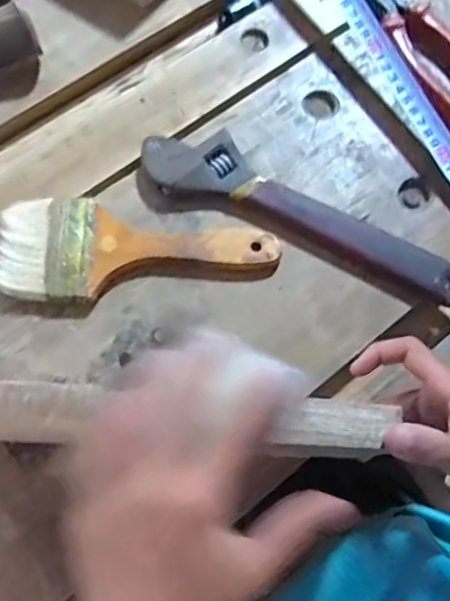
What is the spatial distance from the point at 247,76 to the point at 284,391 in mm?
276

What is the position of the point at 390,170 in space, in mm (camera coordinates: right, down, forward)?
(124, -96, 413)

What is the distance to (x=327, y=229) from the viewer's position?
1.253 feet

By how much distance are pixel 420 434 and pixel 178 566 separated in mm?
129

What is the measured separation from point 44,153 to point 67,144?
0.69 inches

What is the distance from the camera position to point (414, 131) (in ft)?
1.36

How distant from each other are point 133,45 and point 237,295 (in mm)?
218

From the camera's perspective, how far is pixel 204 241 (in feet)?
1.24

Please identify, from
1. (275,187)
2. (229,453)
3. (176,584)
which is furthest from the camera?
(275,187)

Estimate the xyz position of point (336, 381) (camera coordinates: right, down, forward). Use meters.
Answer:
(0.077, 0.056, 0.373)

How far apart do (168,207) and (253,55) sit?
151mm

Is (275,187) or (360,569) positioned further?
(275,187)

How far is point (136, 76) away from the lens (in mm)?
446

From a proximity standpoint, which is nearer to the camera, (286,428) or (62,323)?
(286,428)

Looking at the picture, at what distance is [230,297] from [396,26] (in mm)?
252

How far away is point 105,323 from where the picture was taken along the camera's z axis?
369mm

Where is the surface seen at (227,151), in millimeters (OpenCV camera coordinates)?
(2, -105, 397)

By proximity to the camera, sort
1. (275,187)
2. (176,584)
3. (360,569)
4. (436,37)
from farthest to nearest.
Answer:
(436,37), (275,187), (360,569), (176,584)

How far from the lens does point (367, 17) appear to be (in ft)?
1.40

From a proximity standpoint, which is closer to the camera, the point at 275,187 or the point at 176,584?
the point at 176,584

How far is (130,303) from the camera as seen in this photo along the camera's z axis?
1.228ft

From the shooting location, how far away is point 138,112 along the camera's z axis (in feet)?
1.40

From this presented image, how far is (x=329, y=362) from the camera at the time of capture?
35.8cm
